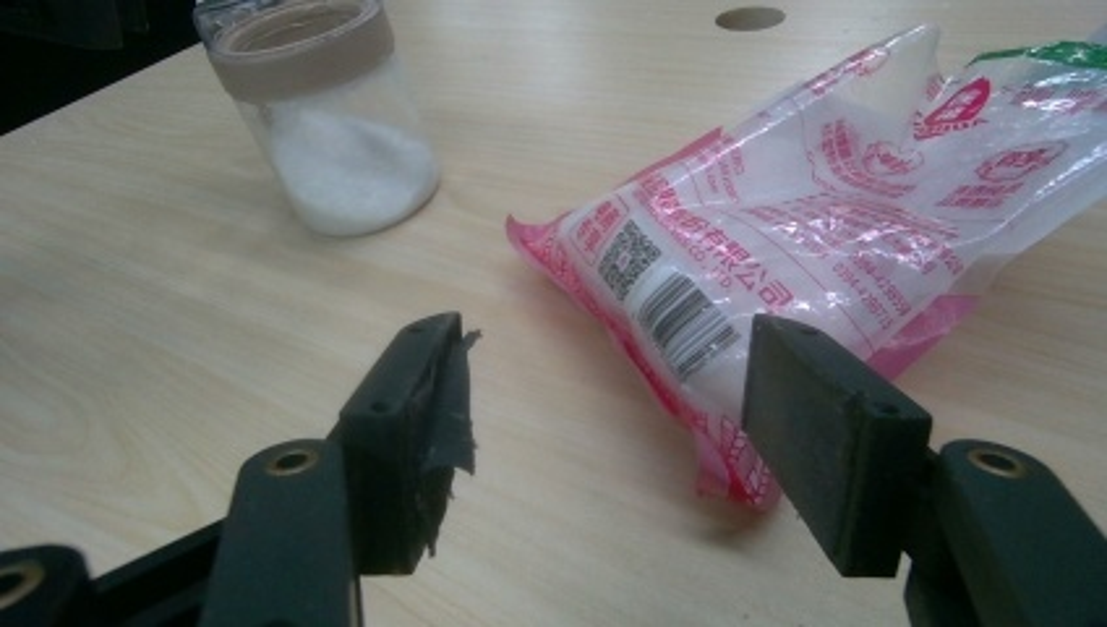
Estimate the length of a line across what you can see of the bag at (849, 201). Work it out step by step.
Real size ≈ 18.2 cm
Edge pixels: (636, 364), (1060, 42)
Apparent size = √((1060 - 636)² + (364 - 42)²) = 532 px
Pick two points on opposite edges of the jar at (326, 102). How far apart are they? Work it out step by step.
Real size ≈ 7.2 cm
Edge pixels: (252, 128), (403, 76)
Apparent size = √((403 - 252)² + (128 - 76)²) = 160 px
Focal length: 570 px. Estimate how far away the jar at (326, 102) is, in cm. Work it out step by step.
Distance from the camera = focal length · real size / apparent size = 570 · 7.2 / 160 = 25.6 cm
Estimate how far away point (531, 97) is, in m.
0.378
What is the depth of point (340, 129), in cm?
25.3
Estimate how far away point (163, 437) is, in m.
0.219
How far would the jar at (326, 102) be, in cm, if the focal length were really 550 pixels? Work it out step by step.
Distance from the camera = focal length · real size / apparent size = 550 · 7.2 / 160 = 24.8 cm
